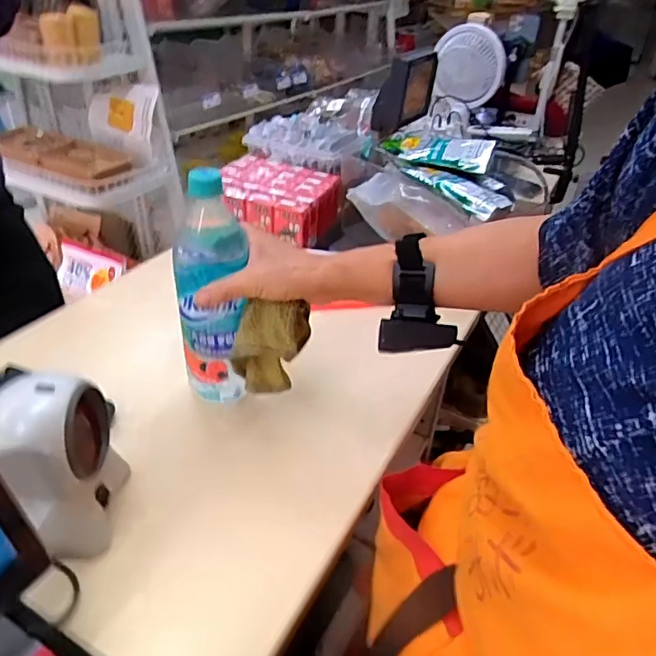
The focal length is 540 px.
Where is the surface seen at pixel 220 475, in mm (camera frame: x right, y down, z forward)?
(-111, 152, 554)

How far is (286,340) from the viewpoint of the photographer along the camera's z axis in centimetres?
52.7

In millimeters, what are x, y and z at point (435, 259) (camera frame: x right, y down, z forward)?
(93, -59, 466)

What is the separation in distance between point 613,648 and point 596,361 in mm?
115

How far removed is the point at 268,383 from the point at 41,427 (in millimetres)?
225

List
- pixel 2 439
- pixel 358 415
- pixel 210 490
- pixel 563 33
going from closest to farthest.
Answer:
1. pixel 2 439
2. pixel 210 490
3. pixel 358 415
4. pixel 563 33

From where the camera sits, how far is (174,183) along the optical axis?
187.4 centimetres

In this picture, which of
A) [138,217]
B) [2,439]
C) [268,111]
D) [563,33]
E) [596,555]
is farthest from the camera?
[268,111]

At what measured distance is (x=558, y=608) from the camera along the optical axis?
240mm

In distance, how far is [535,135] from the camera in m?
1.375

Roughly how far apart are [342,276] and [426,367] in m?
0.209

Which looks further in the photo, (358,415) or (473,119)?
(473,119)

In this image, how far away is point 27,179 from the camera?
66.33 inches

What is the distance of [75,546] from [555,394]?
0.400 metres

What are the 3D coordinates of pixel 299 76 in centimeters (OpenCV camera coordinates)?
(-12.8, -113.1, 242.6)

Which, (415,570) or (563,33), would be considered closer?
(415,570)

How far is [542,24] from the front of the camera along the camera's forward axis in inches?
50.85

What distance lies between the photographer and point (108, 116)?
5.606ft

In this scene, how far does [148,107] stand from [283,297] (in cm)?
135.7

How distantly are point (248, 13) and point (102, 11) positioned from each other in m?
0.614

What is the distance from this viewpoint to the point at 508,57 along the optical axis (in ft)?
4.330

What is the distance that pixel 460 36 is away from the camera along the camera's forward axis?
127.0 centimetres
